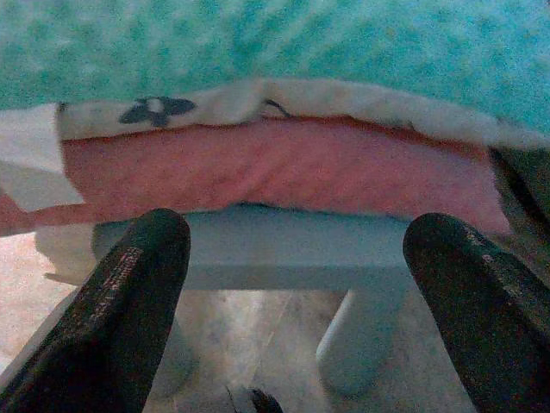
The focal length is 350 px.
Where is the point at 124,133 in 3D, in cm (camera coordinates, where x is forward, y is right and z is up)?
(21.4, -9.1, 4.4)

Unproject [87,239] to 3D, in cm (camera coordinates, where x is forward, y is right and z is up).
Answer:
(25.3, -13.4, -2.4)

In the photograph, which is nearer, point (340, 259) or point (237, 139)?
point (237, 139)

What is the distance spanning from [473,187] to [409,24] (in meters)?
0.129

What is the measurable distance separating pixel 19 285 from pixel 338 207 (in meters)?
0.579

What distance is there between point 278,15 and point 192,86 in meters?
0.059

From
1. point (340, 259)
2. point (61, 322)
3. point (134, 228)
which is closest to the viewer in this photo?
point (61, 322)

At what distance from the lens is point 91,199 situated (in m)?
0.227

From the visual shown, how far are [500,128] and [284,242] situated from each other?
15.9 centimetres

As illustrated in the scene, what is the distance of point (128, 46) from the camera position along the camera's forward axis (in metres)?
0.177

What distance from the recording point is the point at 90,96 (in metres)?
0.189

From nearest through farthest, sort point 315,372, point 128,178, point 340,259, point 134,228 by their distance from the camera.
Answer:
point 134,228
point 128,178
point 340,259
point 315,372

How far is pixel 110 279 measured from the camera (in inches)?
2.63

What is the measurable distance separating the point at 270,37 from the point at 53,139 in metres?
0.127

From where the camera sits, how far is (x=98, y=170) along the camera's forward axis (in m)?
0.216

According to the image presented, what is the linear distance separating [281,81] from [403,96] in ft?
0.226

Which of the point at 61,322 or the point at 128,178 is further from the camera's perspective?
the point at 128,178

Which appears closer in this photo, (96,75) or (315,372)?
(96,75)

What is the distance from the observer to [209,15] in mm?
177

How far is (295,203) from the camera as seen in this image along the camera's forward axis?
256 mm

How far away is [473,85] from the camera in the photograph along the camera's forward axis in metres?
0.188

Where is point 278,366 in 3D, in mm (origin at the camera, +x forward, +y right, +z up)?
(509, 4, -232)

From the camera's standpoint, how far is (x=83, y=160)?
0.213 m
